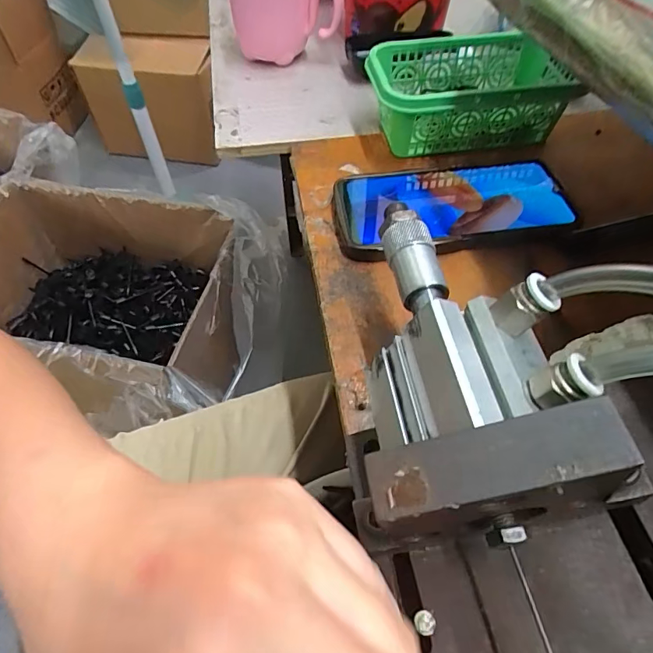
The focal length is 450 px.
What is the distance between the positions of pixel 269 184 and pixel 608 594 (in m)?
1.530

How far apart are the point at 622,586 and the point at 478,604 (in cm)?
4.9

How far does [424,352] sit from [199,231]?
682 millimetres

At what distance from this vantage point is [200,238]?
0.795 m

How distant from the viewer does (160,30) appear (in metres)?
1.398

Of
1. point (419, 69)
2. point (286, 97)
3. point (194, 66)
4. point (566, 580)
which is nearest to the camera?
point (566, 580)

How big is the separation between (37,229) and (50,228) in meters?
0.022

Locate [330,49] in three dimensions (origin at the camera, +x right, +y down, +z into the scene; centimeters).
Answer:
(0.4, -29.0, 46.7)

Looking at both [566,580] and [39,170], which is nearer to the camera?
[566,580]

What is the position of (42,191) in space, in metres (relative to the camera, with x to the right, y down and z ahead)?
(-0.491, -0.234, 0.772)

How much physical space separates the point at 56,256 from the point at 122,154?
805mm

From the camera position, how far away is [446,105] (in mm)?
327

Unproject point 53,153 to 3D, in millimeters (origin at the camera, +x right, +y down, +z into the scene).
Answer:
(-543, -345, 889)

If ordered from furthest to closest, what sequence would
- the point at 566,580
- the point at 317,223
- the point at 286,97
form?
the point at 286,97 > the point at 317,223 > the point at 566,580

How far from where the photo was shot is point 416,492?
125 millimetres

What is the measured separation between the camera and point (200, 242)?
80.3 cm

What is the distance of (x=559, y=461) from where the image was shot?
117mm

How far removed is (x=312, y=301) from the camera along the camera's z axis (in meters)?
1.326

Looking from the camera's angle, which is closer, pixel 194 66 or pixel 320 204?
pixel 320 204

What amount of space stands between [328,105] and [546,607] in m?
0.406

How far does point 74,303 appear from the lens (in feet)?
2.599

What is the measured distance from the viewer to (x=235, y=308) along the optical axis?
1.989 ft
